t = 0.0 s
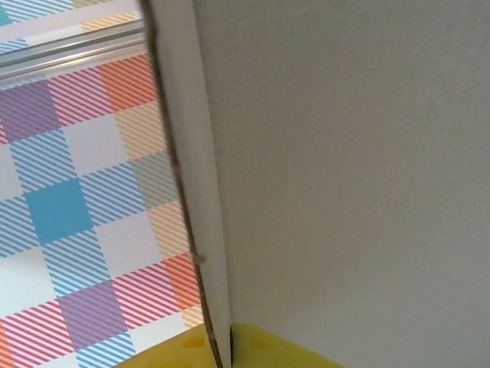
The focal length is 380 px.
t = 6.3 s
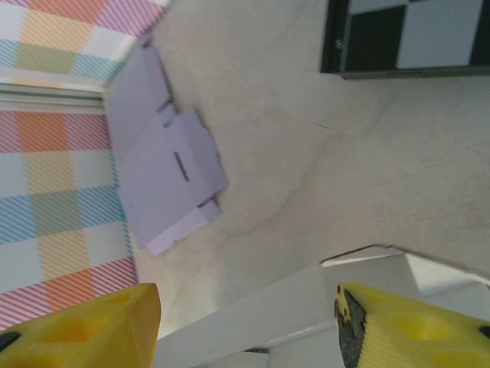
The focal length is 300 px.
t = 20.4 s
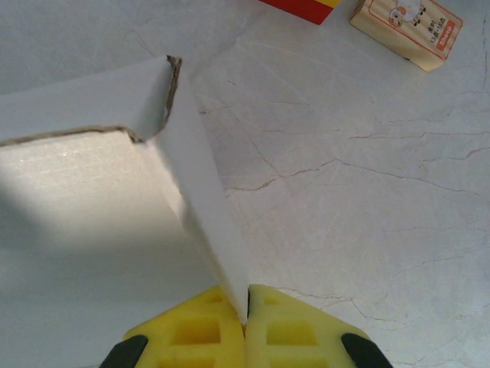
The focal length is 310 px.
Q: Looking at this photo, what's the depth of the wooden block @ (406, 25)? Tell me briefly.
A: Approximately 17.8 centimeters.
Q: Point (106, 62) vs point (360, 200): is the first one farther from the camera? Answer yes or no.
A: no
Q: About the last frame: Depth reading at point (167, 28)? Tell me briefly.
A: Point (167, 28) sits about 17.0 centimeters away.
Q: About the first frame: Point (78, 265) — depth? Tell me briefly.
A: Approximately 58.8 centimeters.
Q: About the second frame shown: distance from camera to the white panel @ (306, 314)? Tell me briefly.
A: About 12.9 centimeters.
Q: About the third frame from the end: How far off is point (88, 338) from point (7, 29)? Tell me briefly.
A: Estimated: 48.2 centimeters.
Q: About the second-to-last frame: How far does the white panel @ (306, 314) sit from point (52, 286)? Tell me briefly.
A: Just about 63.8 centimeters.
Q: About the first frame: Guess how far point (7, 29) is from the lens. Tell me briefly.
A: It's about 54.2 centimeters away.
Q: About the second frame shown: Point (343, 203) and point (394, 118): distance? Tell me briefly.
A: It comes to 8.8 centimeters.
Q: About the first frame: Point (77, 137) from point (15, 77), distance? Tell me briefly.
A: Somewhere around 13.9 centimeters.
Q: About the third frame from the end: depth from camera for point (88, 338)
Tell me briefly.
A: Close to 57.4 centimeters.
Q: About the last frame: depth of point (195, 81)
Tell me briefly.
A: It's roughly 17.4 centimeters from the lens.
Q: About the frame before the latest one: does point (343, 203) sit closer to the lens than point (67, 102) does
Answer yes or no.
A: yes
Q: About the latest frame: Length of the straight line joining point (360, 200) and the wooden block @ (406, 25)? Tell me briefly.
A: Close to 10.4 centimeters.
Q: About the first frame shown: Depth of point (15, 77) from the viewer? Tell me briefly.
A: Somewhere near 60.8 centimeters.
